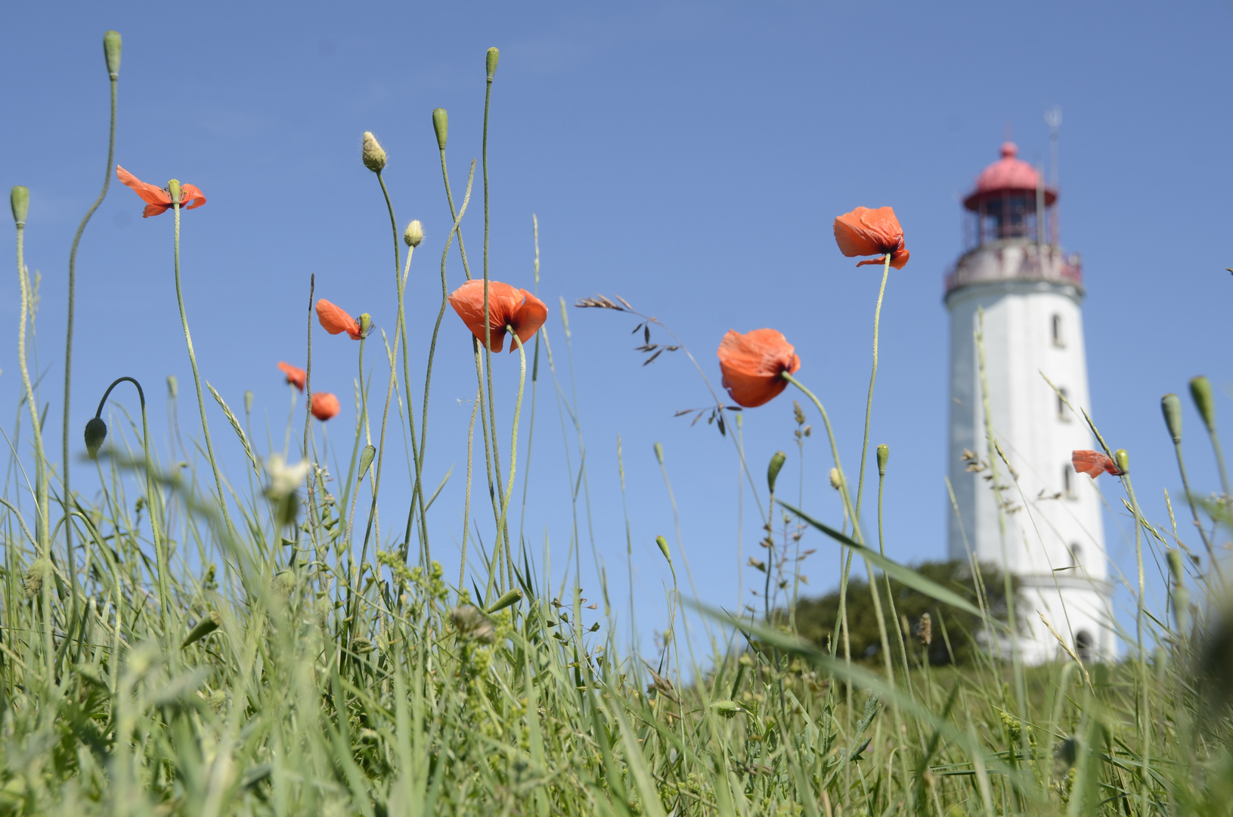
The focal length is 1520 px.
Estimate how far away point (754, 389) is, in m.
0.910
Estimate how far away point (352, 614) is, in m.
0.902
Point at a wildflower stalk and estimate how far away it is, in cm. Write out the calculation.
Pixel: (70, 308)
Edge pixels: (75, 613), (109, 31)
Apparent size = sqrt((109 - 75)^2 + (613 - 31)^2) = 583 px
Real size ≈ 32.8 cm
Distance = focal length * real size / apparent size = 1520 * 32.8 / 583 = 85.5 cm
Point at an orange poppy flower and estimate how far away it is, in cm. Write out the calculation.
Pixel: (500, 311)
Edge pixels: (450, 299), (543, 322)
Apparent size = sqrt((543 - 450)^2 + (322 - 299)^2) = 96 px
Real size ≈ 6.3 cm
Distance = focal length * real size / apparent size = 1520 * 6.3 / 96 = 99.8 cm
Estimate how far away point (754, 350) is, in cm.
90.3
